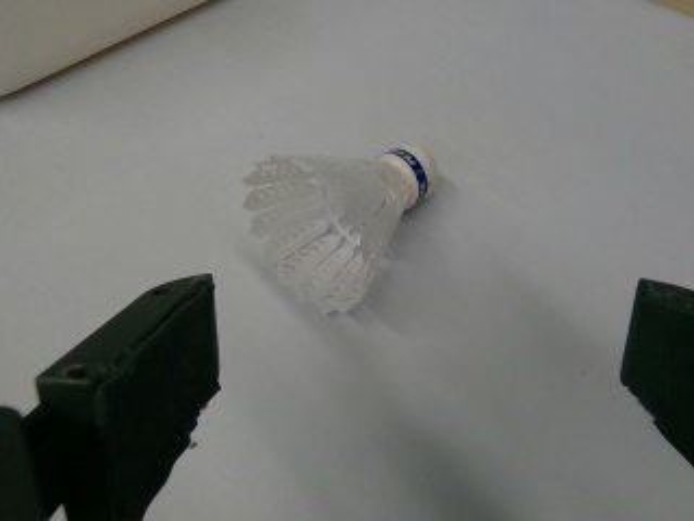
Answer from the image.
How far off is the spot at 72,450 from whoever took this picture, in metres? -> 0.062 metres
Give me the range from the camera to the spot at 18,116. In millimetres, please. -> 286 millimetres
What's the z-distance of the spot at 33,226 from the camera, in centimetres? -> 23.5 centimetres
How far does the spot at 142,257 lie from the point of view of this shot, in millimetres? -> 216 millimetres
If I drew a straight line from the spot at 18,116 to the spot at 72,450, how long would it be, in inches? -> 11.6 inches
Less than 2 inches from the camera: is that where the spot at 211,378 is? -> nope
